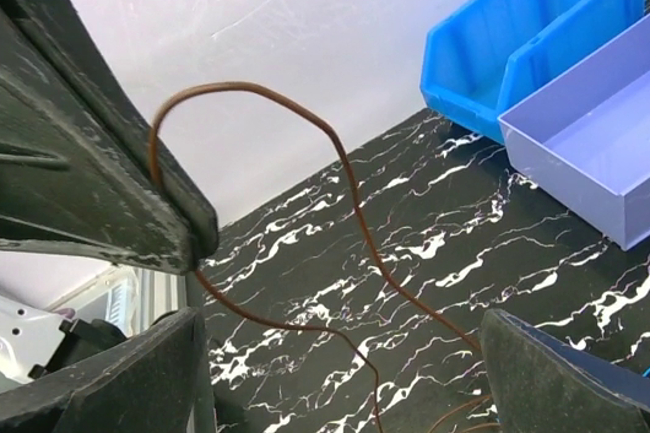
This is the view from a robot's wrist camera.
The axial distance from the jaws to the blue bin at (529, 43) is 0.391 metres.
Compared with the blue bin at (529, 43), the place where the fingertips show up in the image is lower.
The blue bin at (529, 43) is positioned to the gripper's right.
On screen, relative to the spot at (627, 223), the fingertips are lower.
